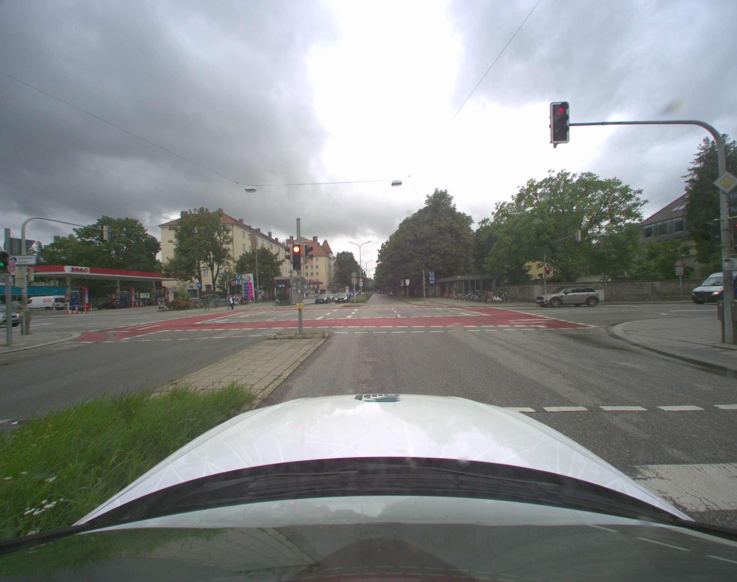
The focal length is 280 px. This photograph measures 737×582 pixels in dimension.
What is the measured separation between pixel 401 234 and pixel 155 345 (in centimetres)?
4564

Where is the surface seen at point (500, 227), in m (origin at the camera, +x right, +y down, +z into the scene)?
(12.91, -6.22, 28.12)

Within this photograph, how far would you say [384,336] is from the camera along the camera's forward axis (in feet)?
30.1

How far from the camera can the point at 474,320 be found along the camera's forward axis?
43.2 ft

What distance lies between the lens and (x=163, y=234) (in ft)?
190

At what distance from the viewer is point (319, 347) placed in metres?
7.53

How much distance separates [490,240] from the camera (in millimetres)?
36728

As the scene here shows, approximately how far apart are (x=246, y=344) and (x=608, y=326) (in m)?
12.7

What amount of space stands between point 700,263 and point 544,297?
2897cm

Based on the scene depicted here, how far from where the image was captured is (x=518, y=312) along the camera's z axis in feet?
55.5

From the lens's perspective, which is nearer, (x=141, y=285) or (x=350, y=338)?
(x=350, y=338)

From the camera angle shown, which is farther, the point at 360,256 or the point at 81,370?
the point at 360,256

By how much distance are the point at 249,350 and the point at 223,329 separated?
6.71 meters

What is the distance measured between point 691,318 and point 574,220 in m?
16.4

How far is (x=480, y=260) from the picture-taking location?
3948 cm

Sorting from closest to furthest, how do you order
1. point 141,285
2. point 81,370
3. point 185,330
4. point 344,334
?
1. point 81,370
2. point 344,334
3. point 185,330
4. point 141,285

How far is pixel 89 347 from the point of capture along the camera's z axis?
9.32 metres

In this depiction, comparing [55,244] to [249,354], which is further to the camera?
[55,244]

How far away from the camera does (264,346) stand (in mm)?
7467

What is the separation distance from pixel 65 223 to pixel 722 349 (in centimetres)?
2576

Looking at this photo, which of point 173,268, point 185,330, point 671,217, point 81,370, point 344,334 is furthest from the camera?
point 671,217

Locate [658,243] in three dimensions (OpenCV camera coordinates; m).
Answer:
(37.92, -5.96, 36.71)

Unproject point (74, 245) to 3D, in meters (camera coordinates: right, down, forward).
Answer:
(-69.48, -10.01, 64.08)
